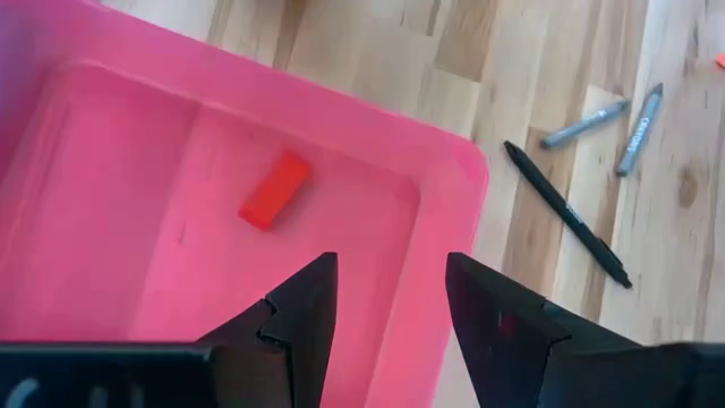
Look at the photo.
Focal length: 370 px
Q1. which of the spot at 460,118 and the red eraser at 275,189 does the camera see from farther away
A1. The spot at 460,118

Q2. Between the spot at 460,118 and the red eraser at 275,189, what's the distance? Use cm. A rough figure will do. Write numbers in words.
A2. Fourteen centimetres

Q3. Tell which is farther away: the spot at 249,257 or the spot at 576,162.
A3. The spot at 576,162

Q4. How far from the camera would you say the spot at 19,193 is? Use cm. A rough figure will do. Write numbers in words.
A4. Twenty centimetres

